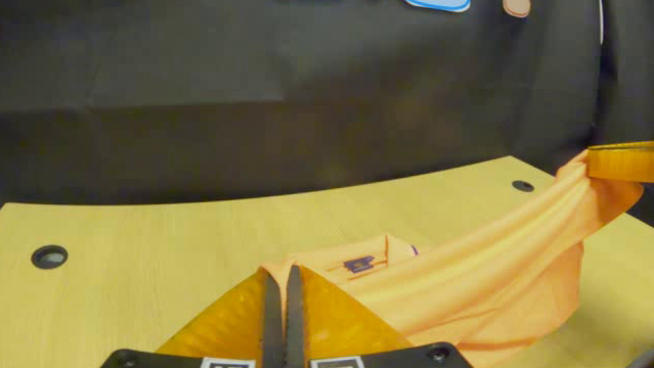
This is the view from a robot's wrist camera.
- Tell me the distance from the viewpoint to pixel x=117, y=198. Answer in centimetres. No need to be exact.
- 48 cm
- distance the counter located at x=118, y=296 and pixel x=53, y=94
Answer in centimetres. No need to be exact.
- 36 cm
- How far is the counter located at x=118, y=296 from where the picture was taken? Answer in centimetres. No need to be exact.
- 32 cm
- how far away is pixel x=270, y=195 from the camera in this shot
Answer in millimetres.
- 578 mm
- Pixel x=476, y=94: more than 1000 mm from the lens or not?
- no
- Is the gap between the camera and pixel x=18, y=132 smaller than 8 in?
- no
